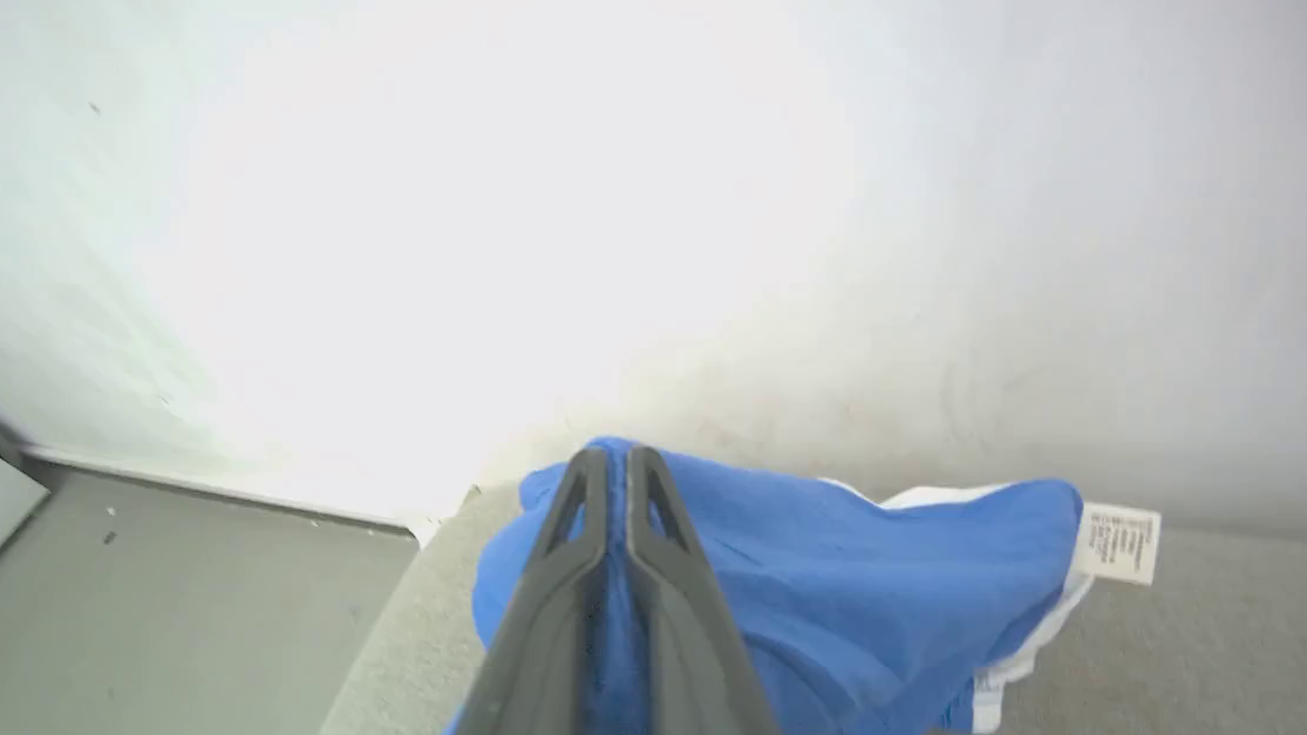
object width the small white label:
3 centimetres
